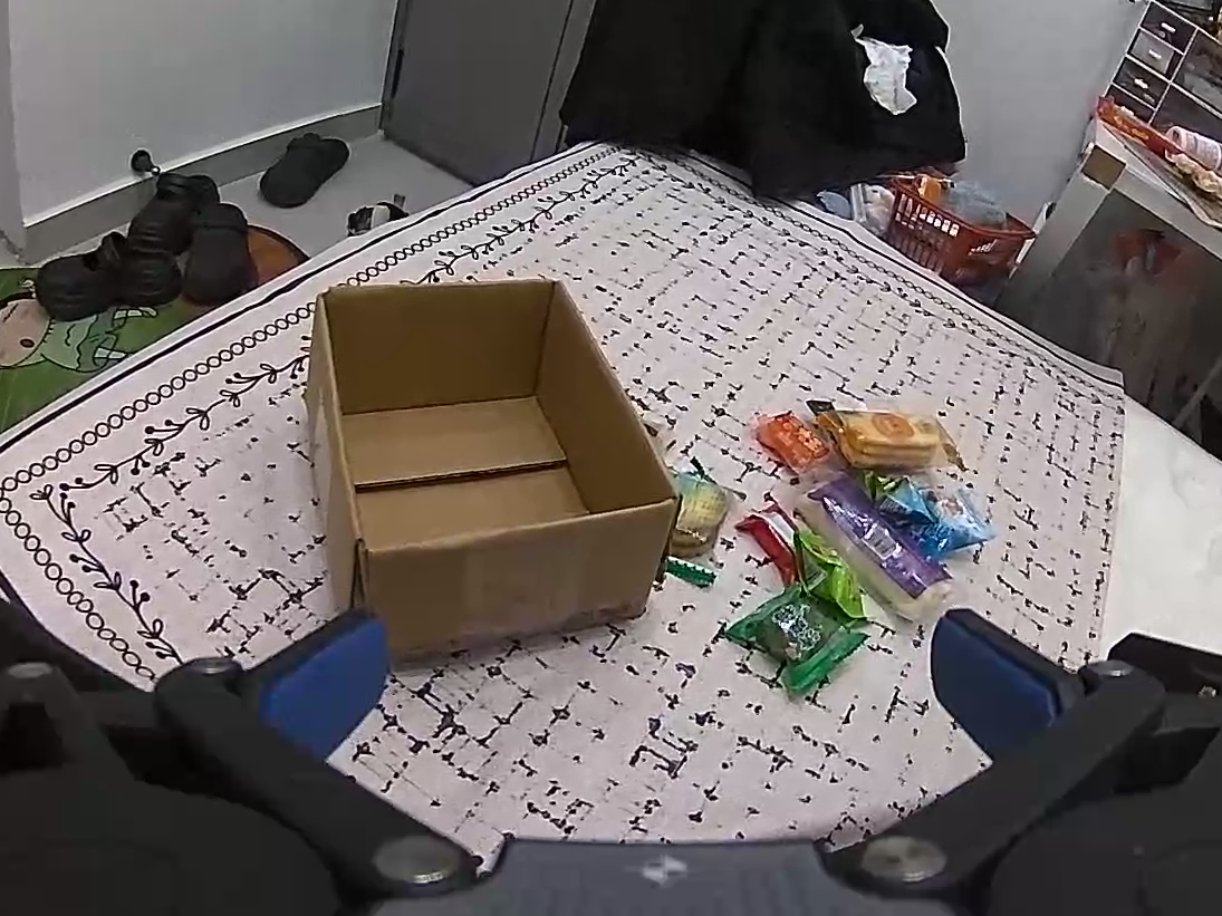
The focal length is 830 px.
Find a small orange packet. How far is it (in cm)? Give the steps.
Location: (794, 440)
Opposite edges: (766, 417), (818, 465)
Span in the image = sqrt((818 - 766)**2 + (465 - 417)**2) = 71 px
True span ~ 5.0 cm
Distance from the camera = focal length * true span / span in the image = 830 * 5.0 / 71 = 58.5 cm
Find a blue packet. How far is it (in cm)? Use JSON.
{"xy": [939, 512], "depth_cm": 52.4}
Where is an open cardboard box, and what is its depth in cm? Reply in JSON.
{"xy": [475, 456], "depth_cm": 49.1}
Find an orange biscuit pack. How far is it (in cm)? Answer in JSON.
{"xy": [888, 436], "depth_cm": 53.2}
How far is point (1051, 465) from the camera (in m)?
0.639
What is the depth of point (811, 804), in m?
0.362
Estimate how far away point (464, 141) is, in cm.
164.1
